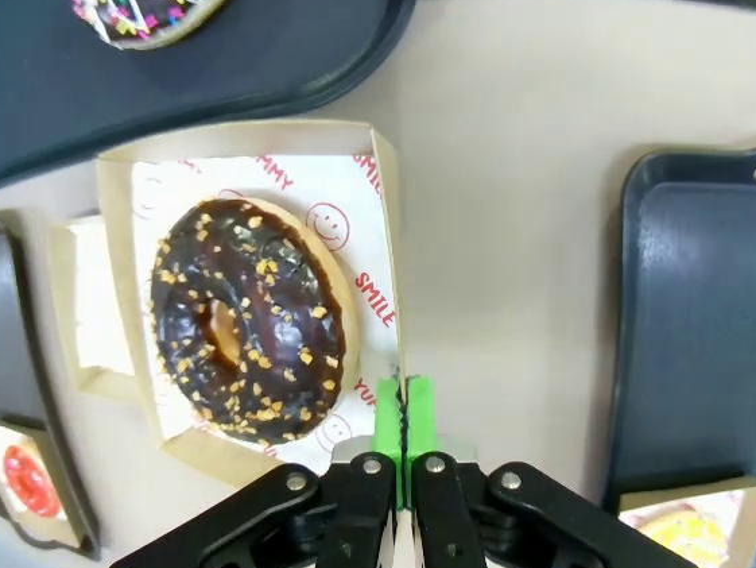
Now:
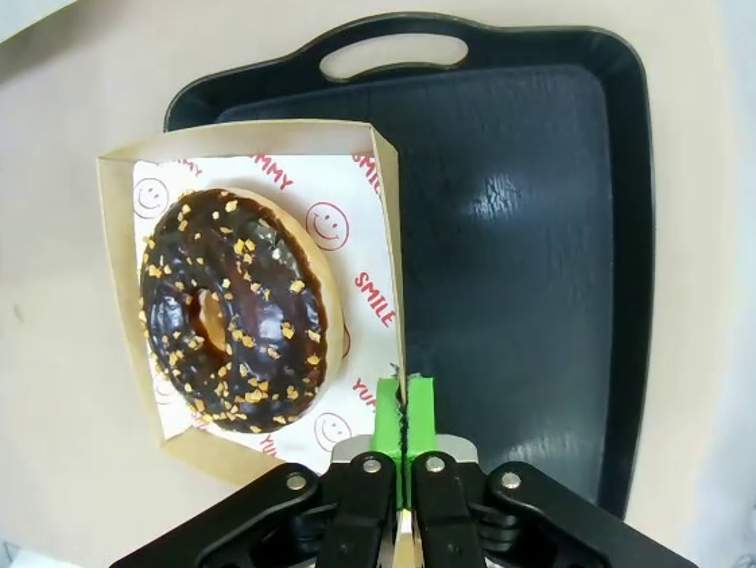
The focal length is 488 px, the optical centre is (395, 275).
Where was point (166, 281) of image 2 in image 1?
moved
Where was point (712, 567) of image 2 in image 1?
out of view
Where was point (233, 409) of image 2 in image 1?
moved
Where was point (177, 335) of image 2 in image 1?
moved
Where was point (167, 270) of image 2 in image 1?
moved
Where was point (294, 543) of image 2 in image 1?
on the gripper
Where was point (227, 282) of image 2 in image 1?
moved
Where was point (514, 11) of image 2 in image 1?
out of view
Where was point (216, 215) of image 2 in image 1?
moved
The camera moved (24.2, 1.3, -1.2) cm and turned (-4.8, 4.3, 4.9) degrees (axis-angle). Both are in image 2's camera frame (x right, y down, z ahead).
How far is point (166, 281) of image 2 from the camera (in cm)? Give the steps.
In image 1: it moved, so can't triangulate
Depth by eye ~ 15.6 cm
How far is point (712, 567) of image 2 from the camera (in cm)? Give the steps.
In image 1: out of view, so can't triangulate
Depth by eye ~ 150.4 cm
